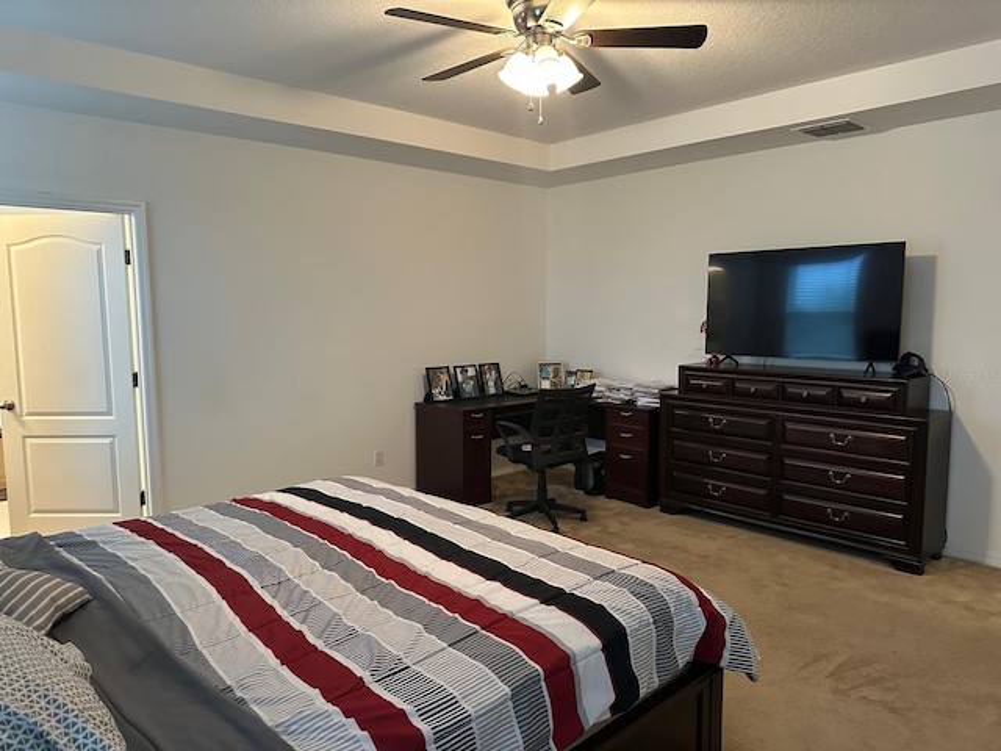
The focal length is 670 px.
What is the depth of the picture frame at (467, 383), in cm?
531.6
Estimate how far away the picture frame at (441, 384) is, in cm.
512.5
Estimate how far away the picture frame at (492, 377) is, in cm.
547.7
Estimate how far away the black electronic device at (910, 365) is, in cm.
384.4
